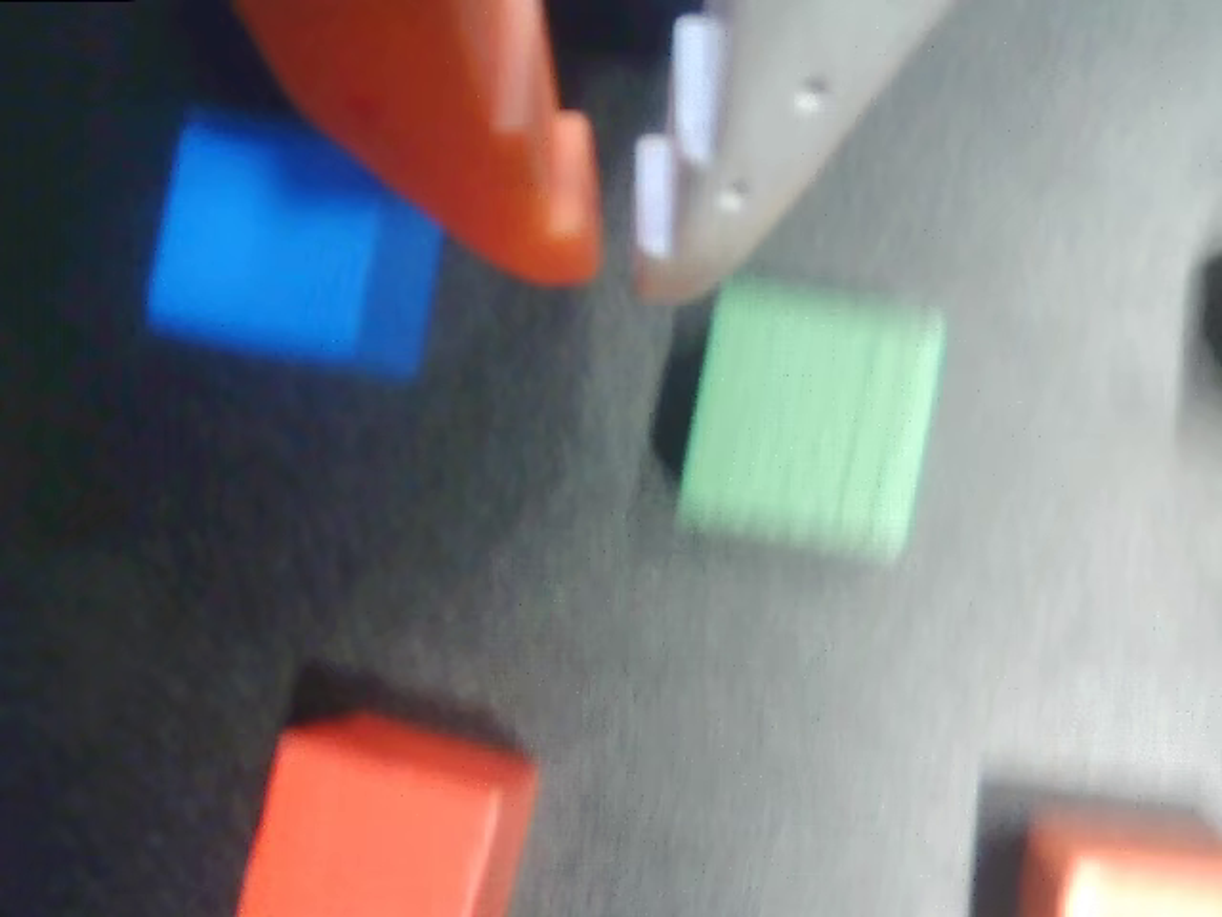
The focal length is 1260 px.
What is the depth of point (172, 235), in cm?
17.5
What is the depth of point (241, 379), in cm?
20.5
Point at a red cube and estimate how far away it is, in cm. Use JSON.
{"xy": [384, 828], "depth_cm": 16.6}
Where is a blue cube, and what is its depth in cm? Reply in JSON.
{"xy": [289, 237], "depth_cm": 17.3}
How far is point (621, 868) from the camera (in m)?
0.19
